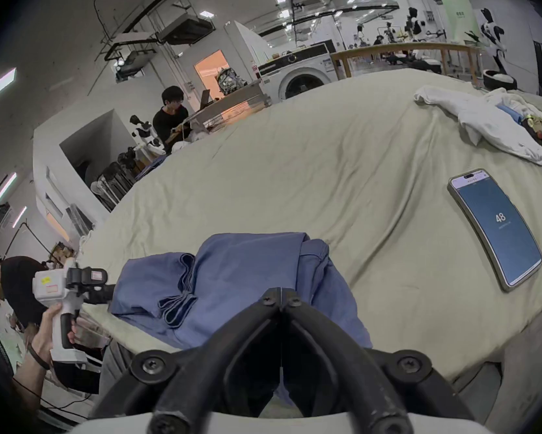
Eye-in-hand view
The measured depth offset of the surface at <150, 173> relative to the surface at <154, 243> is 0.68 m.
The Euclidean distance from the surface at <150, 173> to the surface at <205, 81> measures 6.33 m.
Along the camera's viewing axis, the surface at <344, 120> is 0.38 m out.
